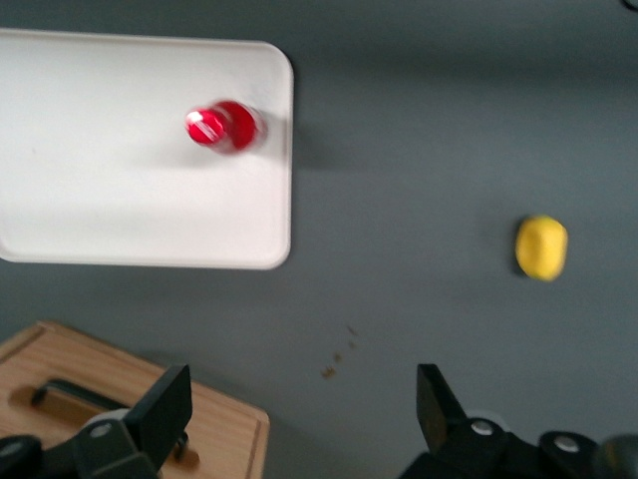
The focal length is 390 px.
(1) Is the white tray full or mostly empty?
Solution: Mostly empty
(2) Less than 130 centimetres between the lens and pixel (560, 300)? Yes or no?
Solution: yes
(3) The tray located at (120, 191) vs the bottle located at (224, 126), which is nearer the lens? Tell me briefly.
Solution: The bottle.
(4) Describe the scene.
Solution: A white tray with a small red-capped object on it sits on a grey surface, with a yellow object off to the right. A wooden board or box with a dark handle is at the lower left. Black gripper parts show along the bottom edge.
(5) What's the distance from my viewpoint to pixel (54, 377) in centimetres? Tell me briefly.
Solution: Close to 44.2 centimetres.
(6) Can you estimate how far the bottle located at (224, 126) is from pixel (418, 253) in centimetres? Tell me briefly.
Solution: Approximately 30.7 centimetres.
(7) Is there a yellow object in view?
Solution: Yes, a yellow object is on the grey surface at the right.
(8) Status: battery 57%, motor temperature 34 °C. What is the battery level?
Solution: The battery level is 57%.
